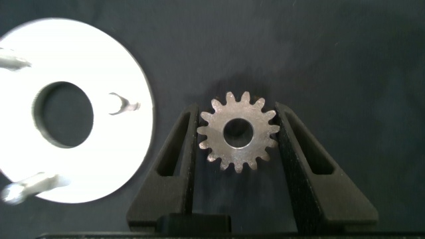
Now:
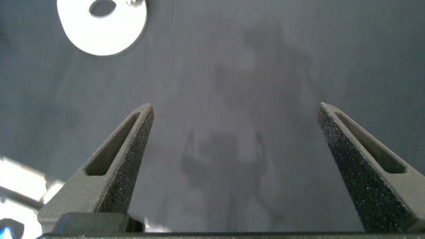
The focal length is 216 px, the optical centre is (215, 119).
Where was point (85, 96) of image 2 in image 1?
out of view
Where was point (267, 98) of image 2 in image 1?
out of view
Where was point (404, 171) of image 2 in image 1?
on the gripper
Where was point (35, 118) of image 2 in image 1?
out of view
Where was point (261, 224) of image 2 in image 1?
out of view
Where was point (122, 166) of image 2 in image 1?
on the gripper
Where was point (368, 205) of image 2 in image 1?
on the gripper
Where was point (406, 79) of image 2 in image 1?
out of view
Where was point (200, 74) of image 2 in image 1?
out of view
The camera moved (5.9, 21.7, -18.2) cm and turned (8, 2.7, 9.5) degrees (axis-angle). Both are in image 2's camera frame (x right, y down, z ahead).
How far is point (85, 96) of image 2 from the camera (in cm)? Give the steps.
Match in image 1: out of view, so can't triangulate
Depth by eye ≈ 34.0 cm
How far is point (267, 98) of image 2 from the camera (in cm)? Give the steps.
Match in image 1: out of view, so can't triangulate
Depth by eye ≈ 33.4 cm
